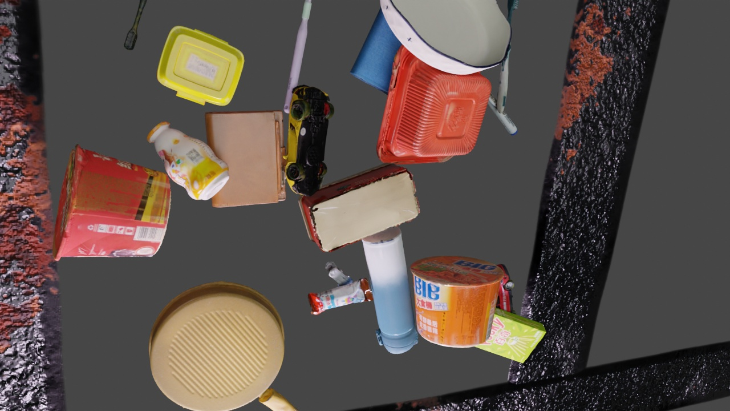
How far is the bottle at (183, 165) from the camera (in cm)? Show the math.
Edges: (154, 126), (219, 191)
Real size ≈ 11.8 cm
Size in pixels = √((219 − 154)² + (191 − 126)²) = 92 px
Focal length ≈ 520 px
Distance from the camera = focal length × real size / size in pixels = 520 × 11.8 / 92 = 66.7 cm
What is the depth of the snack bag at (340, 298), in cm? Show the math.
Edges: (309, 304), (370, 288)
Real size ≈ 10.1 cm
Size in pixels = √((370 − 309)² + (304 − 288)²) = 63 px
Distance from the camera = focal length × real size / size in pixels = 520 × 10.1 / 63 = 83.4 cm
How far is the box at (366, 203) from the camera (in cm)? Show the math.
Edges: (305, 227), (415, 185)
Real size ≈ 17.7 cm
Size in pixels = √((415 − 305)² + (227 − 185)²) = 118 px
Distance from the camera = focal length × real size / size in pixels = 520 × 17.7 / 118 = 78.0 cm
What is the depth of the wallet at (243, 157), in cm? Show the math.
Edges: (245, 111), (245, 205)
Real size ≈ 13.1 cm
Size in pixels = 205 − 111 = 94 px
Distance from the camera = focal length × real size / size in pixels = 520 × 13.1 / 94 = 72.5 cm
